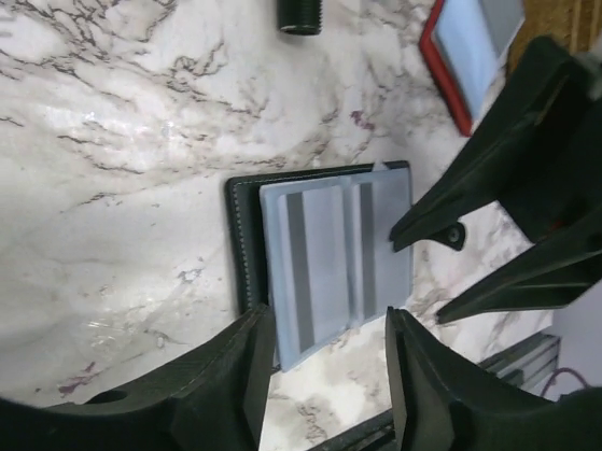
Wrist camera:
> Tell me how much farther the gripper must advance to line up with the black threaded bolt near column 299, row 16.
13 cm more.
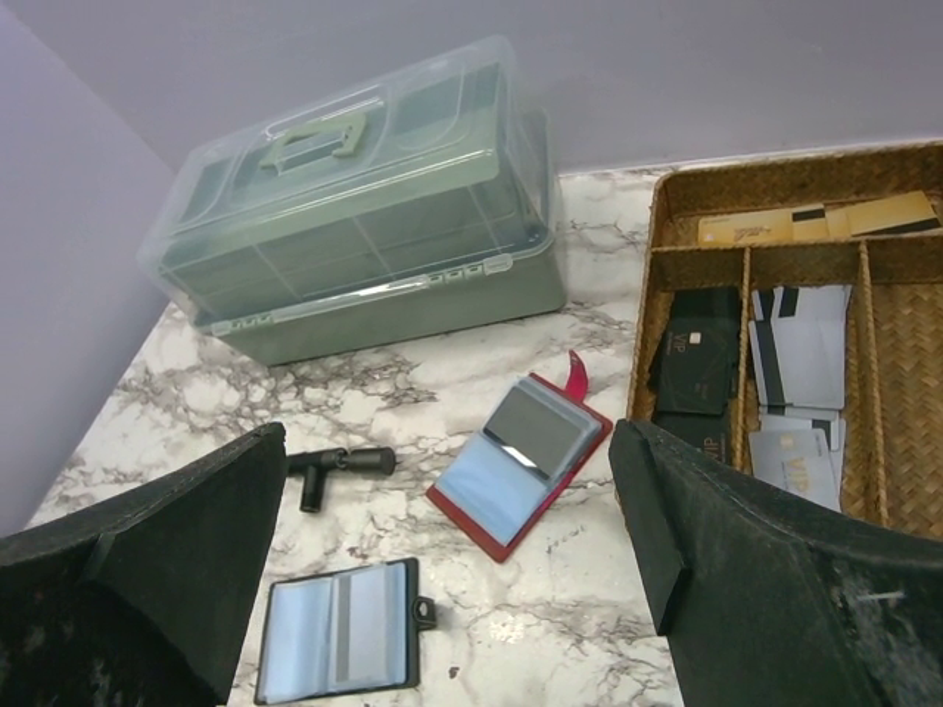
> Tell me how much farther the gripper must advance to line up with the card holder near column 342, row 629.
6 cm more.
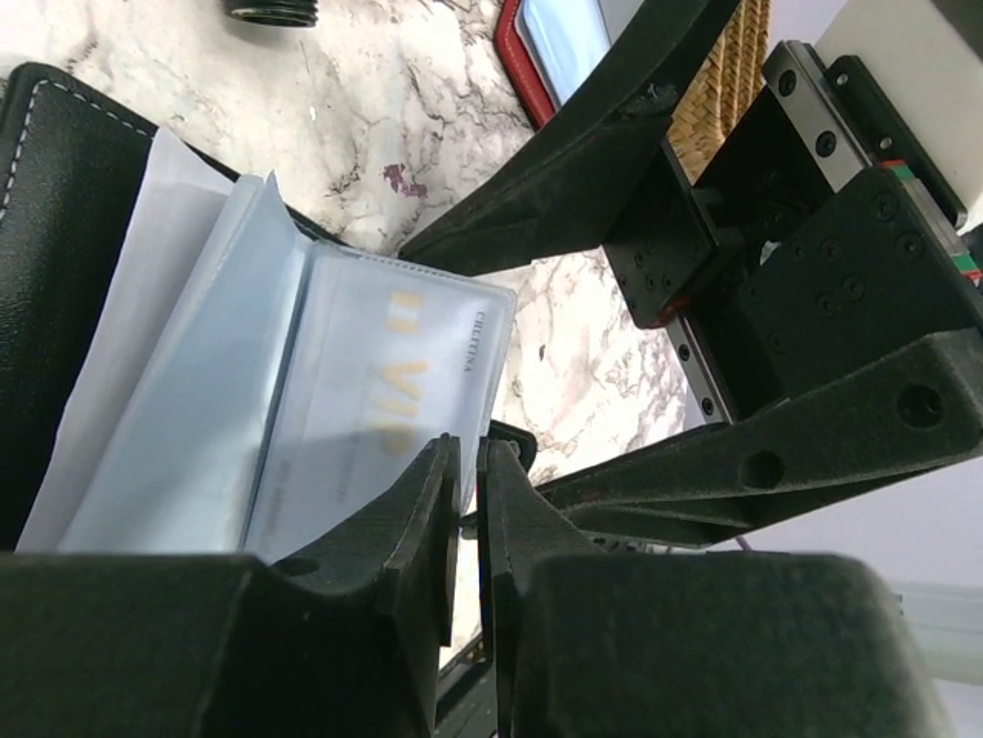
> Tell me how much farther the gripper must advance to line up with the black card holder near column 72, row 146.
3 cm more.
